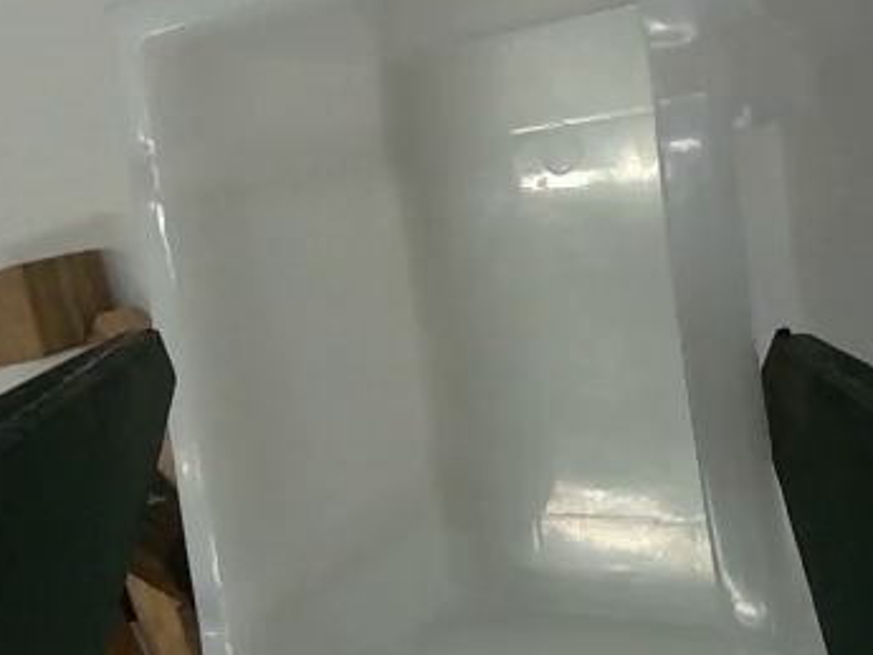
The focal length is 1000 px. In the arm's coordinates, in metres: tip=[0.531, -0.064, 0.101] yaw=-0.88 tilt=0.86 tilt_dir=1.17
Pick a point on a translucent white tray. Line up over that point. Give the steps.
Translucent white tray: pixel (444, 142)
Spot straight below the gripper: (654, 261)
Offset right in the picture: about -0.055 m
Offset up in the picture: about 0.026 m
Picture right, in the arm's axes = (cos(yaw), sin(yaw)) = (cos(-0.88), sin(-0.88)) = (0.637, -0.771)
Picture up, in the arm's axes = (-sin(yaw), cos(yaw)) = (0.771, 0.637)
Move = offset right * picture right + offset up * picture up = -0.055 * (0.637, -0.771) + 0.026 * (0.771, 0.637) = (-0.015, 0.059) m
New position = tip + move = (0.531, -0.064) + (-0.015, 0.059) = (0.516, -0.005) m
Length of the move = sqrt((-0.015)^2 + 0.059^2) = 0.061 m
Already lined up (within 0.02 m)? 0.061 >= 0.02, so no
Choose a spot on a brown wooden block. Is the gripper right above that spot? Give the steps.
Brown wooden block: pixel (26, 312)
Spot straight below the gripper: (654, 261)
Offset right in the picture: about -0.189 m
Offset up in the picture: about -0.026 m
Picture right, in the arm's axes = (cos(yaw), sin(yaw)) = (cos(-0.88), sin(-0.88)) = (0.637, -0.771)
Picture up, in the arm's axes = (-sin(yaw), cos(yaw)) = (0.771, 0.637)
Move = offset right * picture right + offset up * picture up = -0.189 * (0.637, -0.771) + (-0.026) * (0.771, 0.637) = (-0.140, 0.129) m
New position = tip + move = (0.531, -0.064) + (-0.140, 0.129) = (0.391, 0.065) m
Length of the move = sqrt((-0.140)^2 + 0.129^2) = 0.190 m
Lined up (within 0.02 m)? 0.190 >= 0.02, so no
